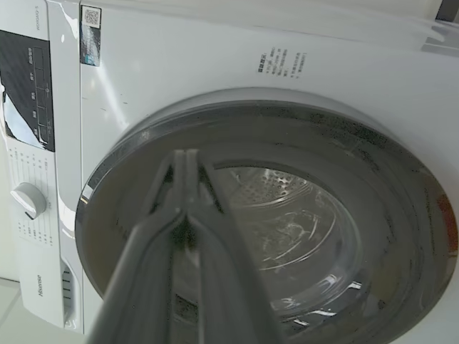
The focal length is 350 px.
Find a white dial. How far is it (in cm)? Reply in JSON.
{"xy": [27, 194], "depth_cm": 52.9}
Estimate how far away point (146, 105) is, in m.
0.42
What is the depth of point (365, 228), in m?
0.43
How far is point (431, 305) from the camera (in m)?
0.45
